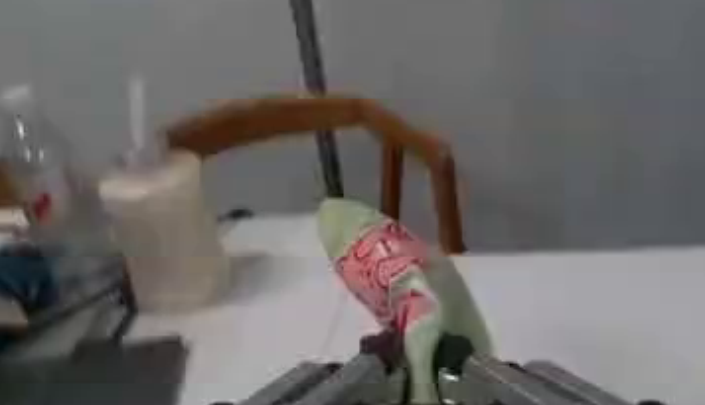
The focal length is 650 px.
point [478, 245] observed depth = 1.82 m
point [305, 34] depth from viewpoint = 1.63 m
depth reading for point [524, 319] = 0.55 m
